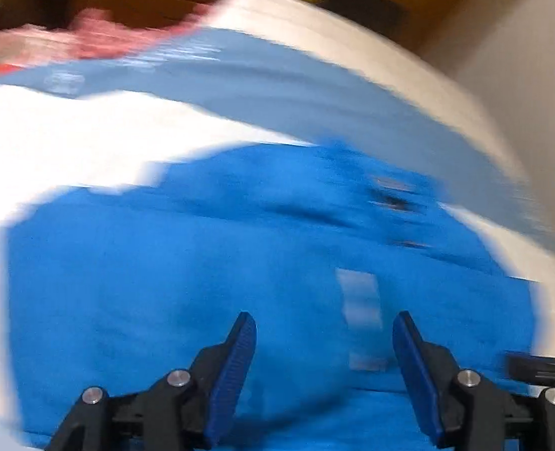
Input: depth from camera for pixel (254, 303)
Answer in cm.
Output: 20.3 cm
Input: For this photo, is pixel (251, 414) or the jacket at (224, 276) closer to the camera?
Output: pixel (251, 414)
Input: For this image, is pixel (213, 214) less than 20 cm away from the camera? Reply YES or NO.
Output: NO
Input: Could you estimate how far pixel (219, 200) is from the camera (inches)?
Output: 9.7 in
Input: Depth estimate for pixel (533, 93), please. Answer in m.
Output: 1.101 m
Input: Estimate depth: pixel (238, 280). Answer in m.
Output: 0.209 m
